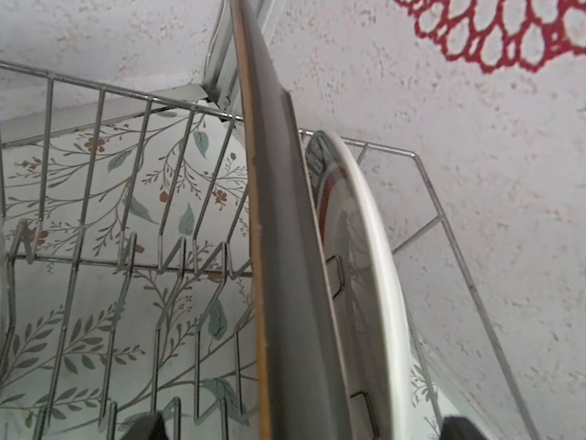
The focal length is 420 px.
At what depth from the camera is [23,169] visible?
318 millimetres

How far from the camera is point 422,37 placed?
0.341 m

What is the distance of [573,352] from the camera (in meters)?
0.346

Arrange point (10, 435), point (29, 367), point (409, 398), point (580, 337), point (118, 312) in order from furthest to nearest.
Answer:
1. point (580, 337)
2. point (118, 312)
3. point (29, 367)
4. point (10, 435)
5. point (409, 398)

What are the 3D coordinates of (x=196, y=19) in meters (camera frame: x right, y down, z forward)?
(-0.098, -0.193, 0.427)

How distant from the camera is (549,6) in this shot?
0.902ft

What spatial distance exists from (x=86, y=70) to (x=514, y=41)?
1.190ft

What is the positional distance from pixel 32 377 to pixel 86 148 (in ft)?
0.570

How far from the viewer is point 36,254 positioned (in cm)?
27.3

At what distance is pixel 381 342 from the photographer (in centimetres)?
14.7

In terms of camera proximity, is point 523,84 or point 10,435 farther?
point 523,84

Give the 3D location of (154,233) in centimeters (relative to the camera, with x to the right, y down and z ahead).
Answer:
(-10.8, 1.0, 33.2)

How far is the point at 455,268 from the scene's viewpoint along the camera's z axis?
15.48 inches

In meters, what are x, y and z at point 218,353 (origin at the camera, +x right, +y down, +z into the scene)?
(-0.051, 0.087, 0.300)

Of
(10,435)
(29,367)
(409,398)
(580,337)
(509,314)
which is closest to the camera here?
(409,398)

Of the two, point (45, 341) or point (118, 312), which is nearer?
point (45, 341)

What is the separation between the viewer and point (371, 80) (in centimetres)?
38.5

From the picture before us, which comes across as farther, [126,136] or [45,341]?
[126,136]

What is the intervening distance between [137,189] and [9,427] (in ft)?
0.569

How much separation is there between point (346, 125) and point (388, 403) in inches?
12.53

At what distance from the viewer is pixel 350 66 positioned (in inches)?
15.56

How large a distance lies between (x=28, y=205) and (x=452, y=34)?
1.115ft
